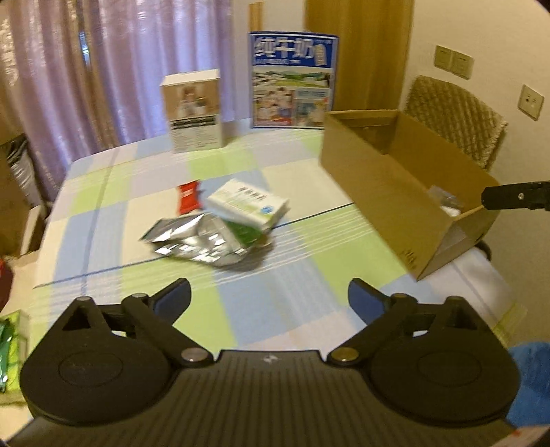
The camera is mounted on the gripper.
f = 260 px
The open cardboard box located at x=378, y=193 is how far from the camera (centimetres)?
around 38.6 cm
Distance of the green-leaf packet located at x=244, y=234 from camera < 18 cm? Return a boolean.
false
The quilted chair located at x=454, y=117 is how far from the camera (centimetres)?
around 67.4 cm
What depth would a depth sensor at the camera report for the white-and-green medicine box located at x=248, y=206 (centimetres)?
around 42.4 cm
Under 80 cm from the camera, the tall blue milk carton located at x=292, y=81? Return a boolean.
true
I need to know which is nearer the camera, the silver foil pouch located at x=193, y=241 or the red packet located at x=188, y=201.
the silver foil pouch
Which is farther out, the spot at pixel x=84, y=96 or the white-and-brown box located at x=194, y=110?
the spot at pixel x=84, y=96
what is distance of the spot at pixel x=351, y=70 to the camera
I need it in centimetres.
around 77.0 cm
